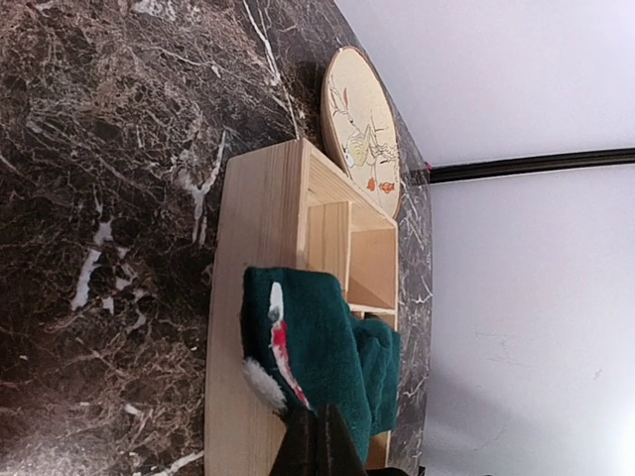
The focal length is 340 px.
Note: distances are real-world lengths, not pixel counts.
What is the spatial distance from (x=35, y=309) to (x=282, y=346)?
0.093m

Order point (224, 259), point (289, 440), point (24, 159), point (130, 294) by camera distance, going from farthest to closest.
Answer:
point (224, 259), point (130, 294), point (24, 159), point (289, 440)

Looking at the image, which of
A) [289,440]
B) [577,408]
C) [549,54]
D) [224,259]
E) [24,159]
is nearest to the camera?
[289,440]

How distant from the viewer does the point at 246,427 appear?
0.144 meters

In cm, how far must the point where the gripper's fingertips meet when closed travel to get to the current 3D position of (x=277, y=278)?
5.5

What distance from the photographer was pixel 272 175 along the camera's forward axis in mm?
170

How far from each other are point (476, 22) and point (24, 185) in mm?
545

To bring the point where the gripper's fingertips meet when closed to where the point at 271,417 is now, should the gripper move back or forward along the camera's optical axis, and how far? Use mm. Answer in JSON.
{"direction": "forward", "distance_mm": 48}

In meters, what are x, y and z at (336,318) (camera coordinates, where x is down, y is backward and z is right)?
(0.032, -0.136, 0.011)

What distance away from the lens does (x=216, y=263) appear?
177 mm

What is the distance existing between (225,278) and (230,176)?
58 millimetres

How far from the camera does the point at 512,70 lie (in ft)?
1.512

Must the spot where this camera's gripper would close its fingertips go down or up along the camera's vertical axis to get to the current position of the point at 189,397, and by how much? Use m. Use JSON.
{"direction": "down", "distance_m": 0.028}

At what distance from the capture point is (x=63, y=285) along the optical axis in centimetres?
10.6

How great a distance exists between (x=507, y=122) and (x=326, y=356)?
0.683 meters

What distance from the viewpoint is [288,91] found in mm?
255

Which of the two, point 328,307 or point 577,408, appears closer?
point 328,307

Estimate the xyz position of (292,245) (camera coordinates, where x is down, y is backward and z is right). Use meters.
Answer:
(0.003, -0.153, -0.008)

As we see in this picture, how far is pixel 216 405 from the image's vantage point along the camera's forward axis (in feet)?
0.513

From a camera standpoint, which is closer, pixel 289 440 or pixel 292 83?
pixel 289 440

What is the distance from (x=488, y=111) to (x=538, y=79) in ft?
0.424

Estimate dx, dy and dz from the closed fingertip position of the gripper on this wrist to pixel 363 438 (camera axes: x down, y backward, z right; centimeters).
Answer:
(3.0, -3.2, 2.0)

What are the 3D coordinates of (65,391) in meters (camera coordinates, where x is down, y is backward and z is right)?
(0.059, -0.099, -0.094)

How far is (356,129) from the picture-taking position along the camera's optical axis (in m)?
0.347

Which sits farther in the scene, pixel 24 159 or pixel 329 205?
pixel 329 205

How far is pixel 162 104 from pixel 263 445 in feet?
0.564

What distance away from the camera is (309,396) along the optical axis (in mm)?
120
